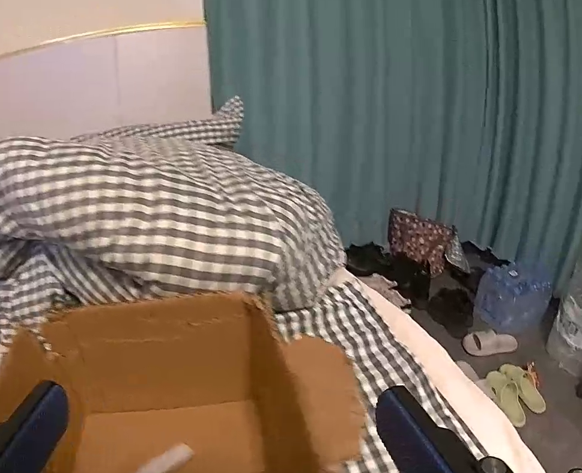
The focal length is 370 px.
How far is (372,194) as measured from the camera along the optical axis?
1865 millimetres

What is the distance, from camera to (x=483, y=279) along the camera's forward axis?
1572 millimetres

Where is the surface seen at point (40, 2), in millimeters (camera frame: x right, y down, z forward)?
(-821, -882, 902)

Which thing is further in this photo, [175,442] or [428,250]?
[428,250]

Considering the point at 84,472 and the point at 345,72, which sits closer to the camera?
the point at 84,472

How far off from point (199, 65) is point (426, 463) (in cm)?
140.0

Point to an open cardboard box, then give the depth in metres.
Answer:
[176,344], 0.356 metres

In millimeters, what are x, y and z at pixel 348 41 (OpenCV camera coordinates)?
(287, -868, 1486)

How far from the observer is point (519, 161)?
181.5 centimetres

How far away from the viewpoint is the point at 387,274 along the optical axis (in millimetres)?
1797

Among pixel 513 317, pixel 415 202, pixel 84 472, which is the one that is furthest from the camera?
pixel 415 202

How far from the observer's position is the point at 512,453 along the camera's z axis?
297 mm

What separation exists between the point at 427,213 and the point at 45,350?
6.733ft

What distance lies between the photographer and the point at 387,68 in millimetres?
1609

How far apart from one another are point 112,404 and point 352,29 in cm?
165.4

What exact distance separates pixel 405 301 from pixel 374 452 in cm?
136.3

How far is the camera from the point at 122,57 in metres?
1.12

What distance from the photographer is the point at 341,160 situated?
5.632ft
